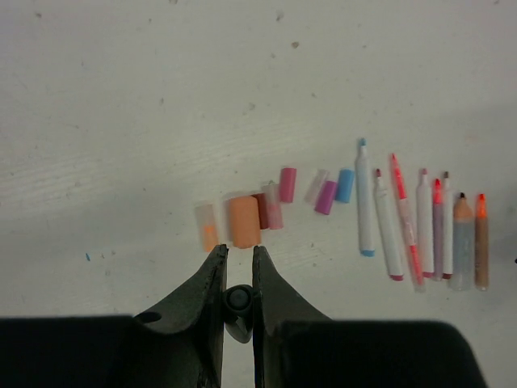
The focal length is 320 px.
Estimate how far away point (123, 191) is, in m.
0.246
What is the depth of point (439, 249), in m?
0.323
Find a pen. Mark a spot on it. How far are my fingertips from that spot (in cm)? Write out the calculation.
Where the fingertips would meet: pixel (246, 248), depth ≈ 14.8 cm
Pen: pixel (405, 212), depth ≈ 31.1 cm
Forward = object depth − fingertip depth = 31.1 − 14.8 = 16.3 cm
Right of the fingertips ≈ 14.8 cm
Down from the fingertips ≈ -0.9 cm
Total distance = √(forward² + right² + down²) = √(16.3² + 14.8² + (-0.9)²) = 22.0 cm
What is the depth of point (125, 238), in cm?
24.8
